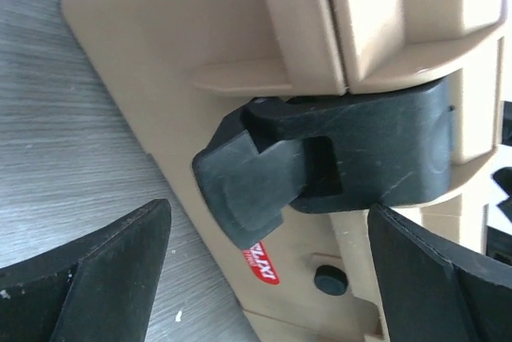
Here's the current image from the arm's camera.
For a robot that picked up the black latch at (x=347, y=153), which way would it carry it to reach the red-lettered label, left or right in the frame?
left
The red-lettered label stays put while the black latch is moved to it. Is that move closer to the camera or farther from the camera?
farther
